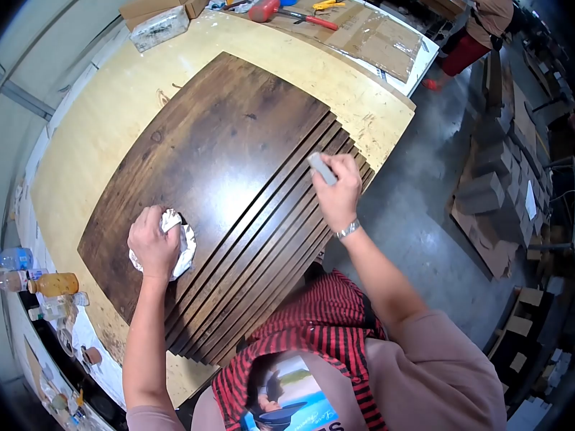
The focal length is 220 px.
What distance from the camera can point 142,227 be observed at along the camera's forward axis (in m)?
0.28

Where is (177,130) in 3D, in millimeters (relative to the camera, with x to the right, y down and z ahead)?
(-214, -162, 366)

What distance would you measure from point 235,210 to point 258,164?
0.280ft

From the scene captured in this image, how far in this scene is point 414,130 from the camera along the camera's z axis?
4.403ft

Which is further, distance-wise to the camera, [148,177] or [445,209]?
[445,209]

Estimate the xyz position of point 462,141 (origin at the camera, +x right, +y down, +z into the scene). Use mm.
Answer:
(1372, -572, 1255)

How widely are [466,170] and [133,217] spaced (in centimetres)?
176.4

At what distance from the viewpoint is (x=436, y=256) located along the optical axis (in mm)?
1293

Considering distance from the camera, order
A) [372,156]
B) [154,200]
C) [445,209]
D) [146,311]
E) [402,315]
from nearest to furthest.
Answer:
[146,311]
[402,315]
[154,200]
[372,156]
[445,209]

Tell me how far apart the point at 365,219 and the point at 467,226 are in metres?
0.80

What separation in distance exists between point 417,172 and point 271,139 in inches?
53.16

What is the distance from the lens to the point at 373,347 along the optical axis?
22.6 cm

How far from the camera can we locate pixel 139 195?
351mm

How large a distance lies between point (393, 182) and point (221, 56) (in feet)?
4.19

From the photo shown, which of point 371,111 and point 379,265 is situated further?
point 371,111

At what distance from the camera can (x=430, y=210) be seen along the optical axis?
1.31 meters

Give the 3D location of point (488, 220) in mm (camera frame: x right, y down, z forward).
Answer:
(1499, 46, 1128)

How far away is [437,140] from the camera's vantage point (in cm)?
134.9

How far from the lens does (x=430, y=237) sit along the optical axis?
1300mm

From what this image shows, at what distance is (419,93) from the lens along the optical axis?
131.5 centimetres

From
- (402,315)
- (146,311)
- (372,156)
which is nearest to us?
(146,311)

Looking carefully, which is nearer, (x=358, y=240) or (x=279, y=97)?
(x=358, y=240)

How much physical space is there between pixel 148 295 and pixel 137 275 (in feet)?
0.28
